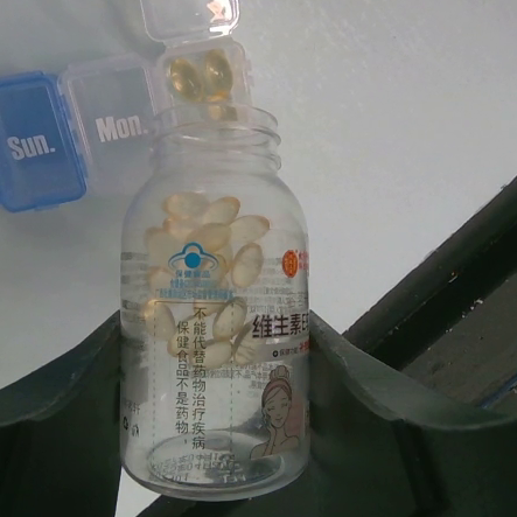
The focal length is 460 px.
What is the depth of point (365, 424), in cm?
7.9
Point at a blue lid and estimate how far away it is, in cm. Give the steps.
Location: (15, 113)
Opposite edges: (4, 78), (42, 207)
Apparent size = sqrt((42 - 4)^2 + (207 - 78)^2) = 134 px
Physical size: about 3.8 cm
Distance from the camera = focal length * physical size / apparent size = 460 * 3.8 / 134 = 13.0 cm
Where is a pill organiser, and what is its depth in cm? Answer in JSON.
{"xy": [57, 137], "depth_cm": 13.3}
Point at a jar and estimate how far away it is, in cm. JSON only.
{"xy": [215, 347], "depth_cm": 10.5}
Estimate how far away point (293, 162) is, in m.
0.17
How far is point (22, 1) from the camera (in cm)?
13.6
